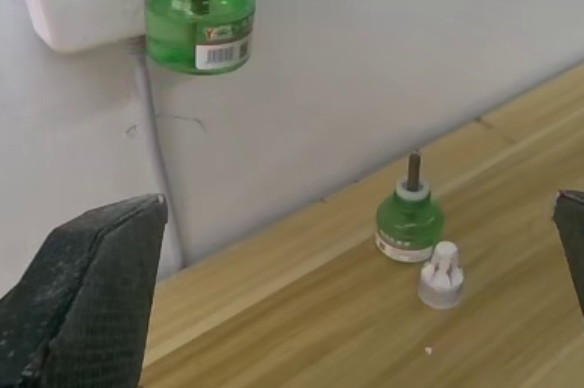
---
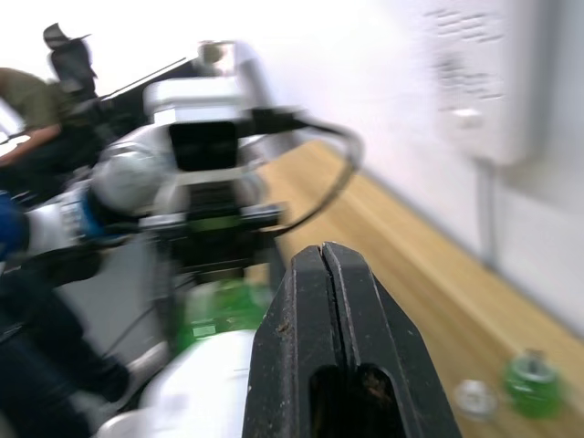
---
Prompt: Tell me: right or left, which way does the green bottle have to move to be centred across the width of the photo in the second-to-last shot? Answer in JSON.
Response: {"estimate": "right"}

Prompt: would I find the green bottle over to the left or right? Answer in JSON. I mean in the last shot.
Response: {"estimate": "right"}

